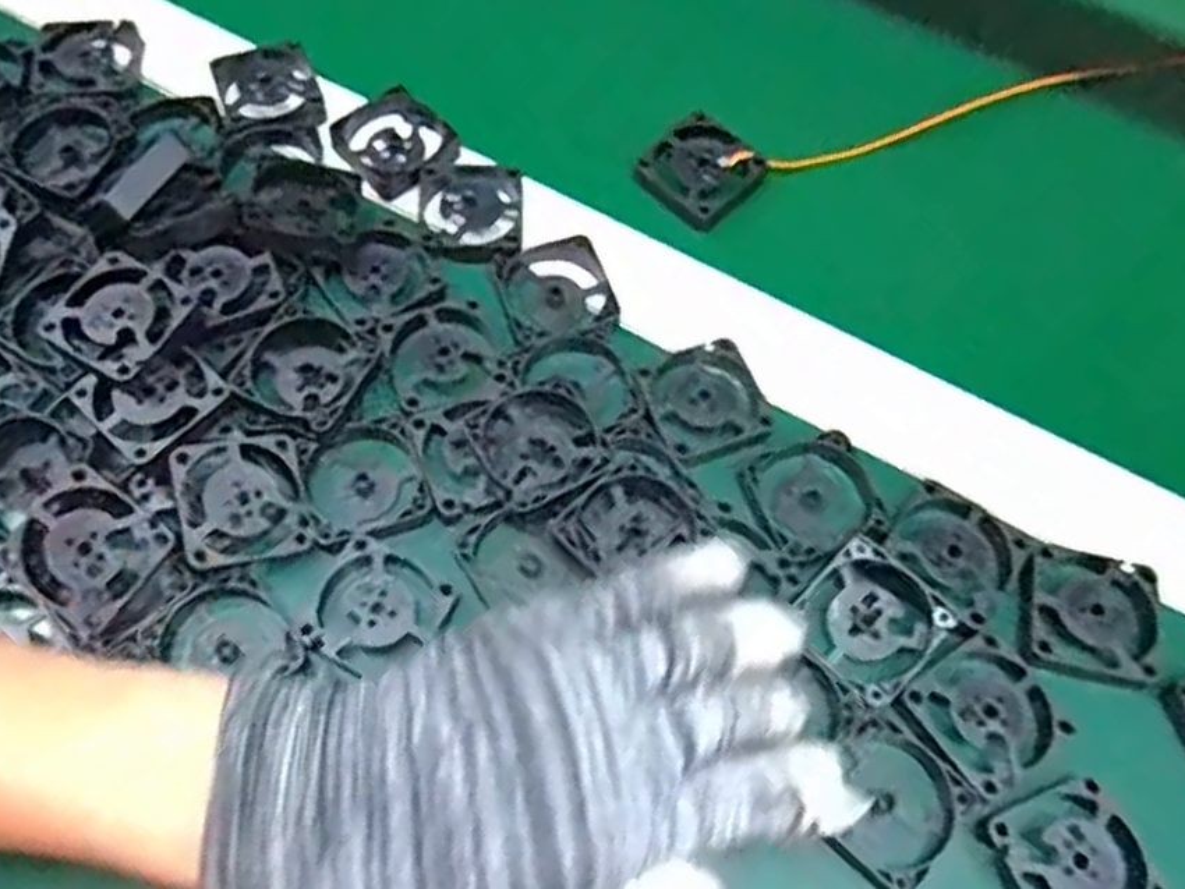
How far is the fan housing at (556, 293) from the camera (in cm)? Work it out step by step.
Opposite edges: (497, 287), (611, 288)
Physical span ≈ 4.2 cm
Span in pixels = √((611 - 497)² + (288 - 287)²) = 114 px
Focal length ≈ 1040 px
Depth = focal length · physical span / span in pixels = 1040 · 4.2 / 114 = 38.3 cm
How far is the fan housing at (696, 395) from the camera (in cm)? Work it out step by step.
Opposite edges: (678, 351), (728, 453)
Physical span ≈ 4.0 cm
Span in pixels = √((728 - 678)² + (453 - 351)²) = 114 px
Depth = focal length · physical span / span in pixels = 1040 · 4.0 / 114 = 36.5 cm
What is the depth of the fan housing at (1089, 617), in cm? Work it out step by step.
Opposite edges: (1090, 555), (1090, 679)
Physical span ≈ 4.0 cm
Span in pixels = 679 - 555 = 124 px
Depth = focal length · physical span / span in pixels = 1040 · 4.0 / 124 = 33.5 cm
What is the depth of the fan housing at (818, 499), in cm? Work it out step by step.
Opposite edges: (769, 451), (827, 558)
Physical span ≈ 4.1 cm
Span in pixels = √((827 - 769)² + (558 - 451)²) = 122 px
Depth = focal length · physical span / span in pixels = 1040 · 4.1 / 122 = 35.0 cm
